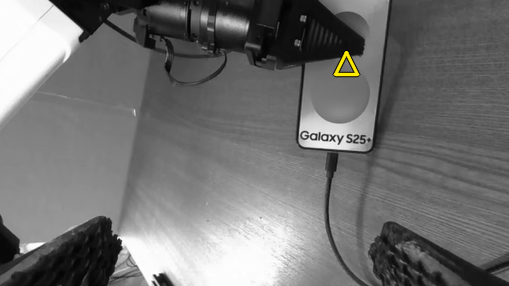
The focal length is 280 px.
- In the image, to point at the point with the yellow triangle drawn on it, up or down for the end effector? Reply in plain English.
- To face the point with the yellow triangle drawn on it head-on, the arm should shift in its camera frame up.
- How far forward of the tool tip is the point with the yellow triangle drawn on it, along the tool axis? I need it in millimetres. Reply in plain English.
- Projected onto the approach axis, the distance from the fingertips to the point with the yellow triangle drawn on it comes to 190 mm.
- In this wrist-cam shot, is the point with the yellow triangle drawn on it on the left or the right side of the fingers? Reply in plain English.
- Relative to the end effector, the point with the yellow triangle drawn on it falls on the right.
